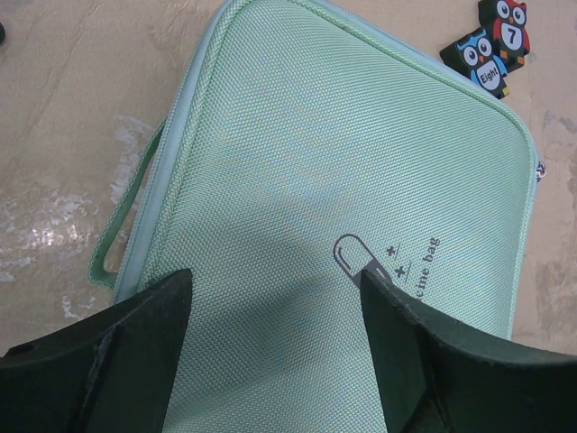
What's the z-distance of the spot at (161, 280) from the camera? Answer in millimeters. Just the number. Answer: 129
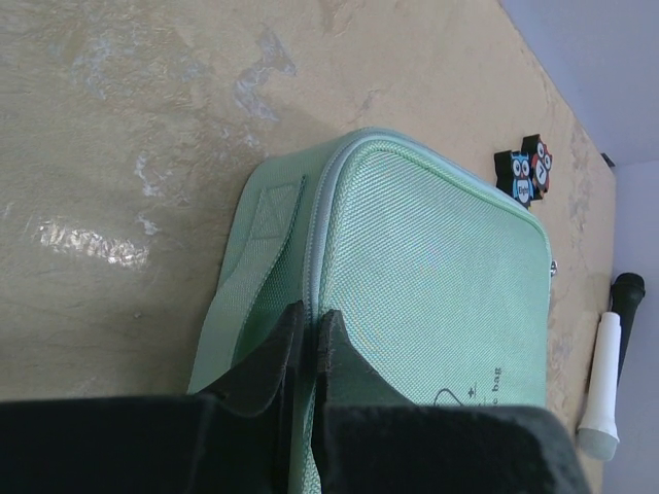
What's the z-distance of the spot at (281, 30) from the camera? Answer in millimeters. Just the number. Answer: 248
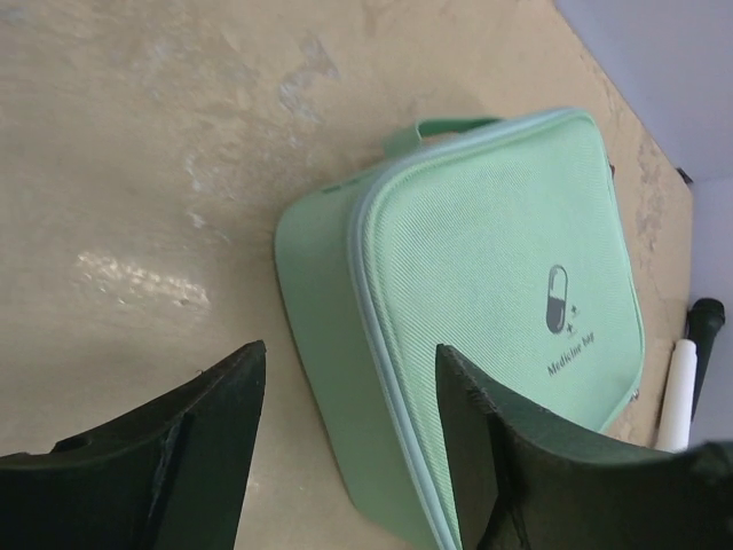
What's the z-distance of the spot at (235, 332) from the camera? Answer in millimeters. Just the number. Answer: 237
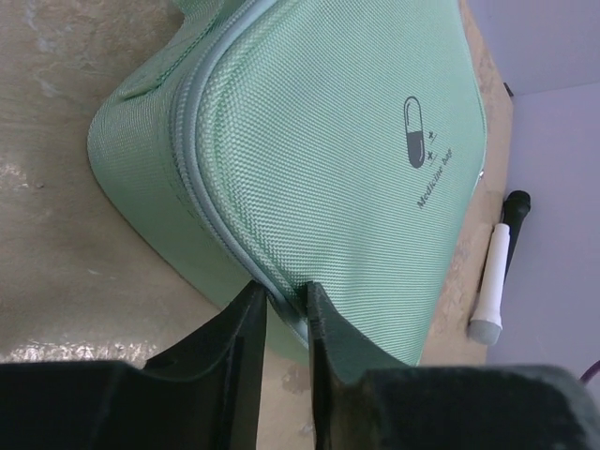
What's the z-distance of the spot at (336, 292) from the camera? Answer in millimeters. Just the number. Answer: 158
